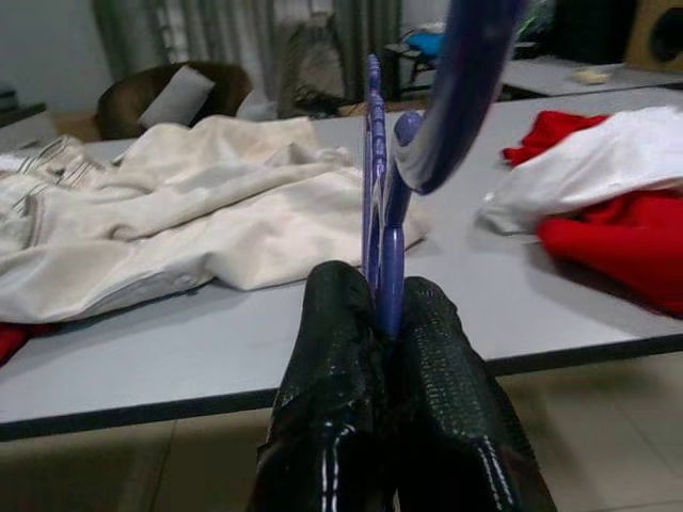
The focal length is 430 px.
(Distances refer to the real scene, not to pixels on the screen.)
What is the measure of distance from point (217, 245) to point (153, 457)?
31.68 inches

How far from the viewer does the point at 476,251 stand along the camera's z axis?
345mm

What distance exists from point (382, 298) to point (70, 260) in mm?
292

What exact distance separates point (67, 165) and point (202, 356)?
320 mm

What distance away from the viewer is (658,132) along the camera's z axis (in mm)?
365

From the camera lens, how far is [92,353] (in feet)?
0.86

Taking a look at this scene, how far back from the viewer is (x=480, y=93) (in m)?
0.05

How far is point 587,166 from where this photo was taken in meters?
0.34

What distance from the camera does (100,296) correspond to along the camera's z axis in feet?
0.94

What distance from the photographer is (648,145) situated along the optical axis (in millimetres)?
348

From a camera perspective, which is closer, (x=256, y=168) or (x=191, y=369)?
(x=191, y=369)

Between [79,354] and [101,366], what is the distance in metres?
0.02

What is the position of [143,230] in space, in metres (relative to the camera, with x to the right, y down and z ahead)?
(-0.157, -0.018, 0.335)

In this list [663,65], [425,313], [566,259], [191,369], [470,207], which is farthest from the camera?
[663,65]

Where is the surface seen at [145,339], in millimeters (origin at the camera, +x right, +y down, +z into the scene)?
(-126, 55, 273)

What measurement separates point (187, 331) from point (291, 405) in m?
0.24

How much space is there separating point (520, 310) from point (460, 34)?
26.1 cm

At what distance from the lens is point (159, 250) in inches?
12.78

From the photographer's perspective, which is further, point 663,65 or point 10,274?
point 663,65

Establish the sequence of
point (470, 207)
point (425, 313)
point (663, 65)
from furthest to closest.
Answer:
point (663, 65) > point (470, 207) > point (425, 313)

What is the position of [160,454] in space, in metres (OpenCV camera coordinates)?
(-0.394, 0.432, 0.923)

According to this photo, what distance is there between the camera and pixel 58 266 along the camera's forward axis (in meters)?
0.29

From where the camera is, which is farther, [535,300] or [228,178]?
[228,178]
